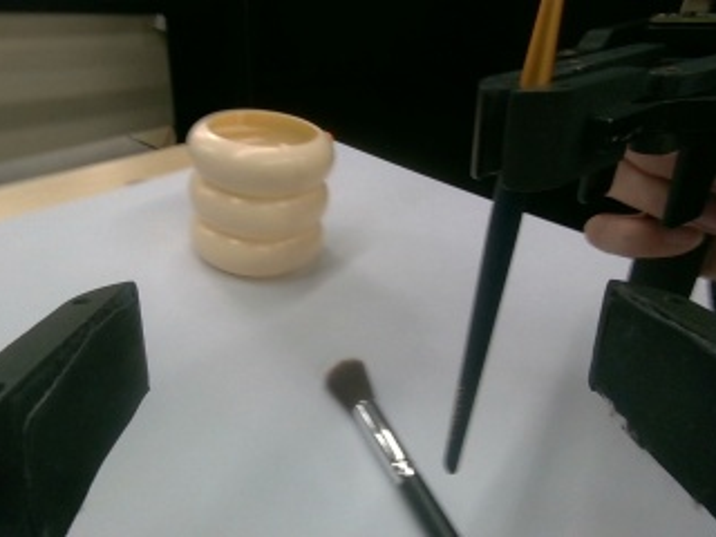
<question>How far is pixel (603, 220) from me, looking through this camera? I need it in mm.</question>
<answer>roughly 209mm</answer>
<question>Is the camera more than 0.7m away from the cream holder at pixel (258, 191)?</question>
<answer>nope</answer>
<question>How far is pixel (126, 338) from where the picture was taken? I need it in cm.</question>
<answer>roughly 8.3cm</answer>
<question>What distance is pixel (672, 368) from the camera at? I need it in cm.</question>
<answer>roughly 7.6cm</answer>
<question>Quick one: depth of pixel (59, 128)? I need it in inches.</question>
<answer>roughly 56.3in</answer>
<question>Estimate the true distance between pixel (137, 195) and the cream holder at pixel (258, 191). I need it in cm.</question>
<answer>roughly 18.2cm</answer>
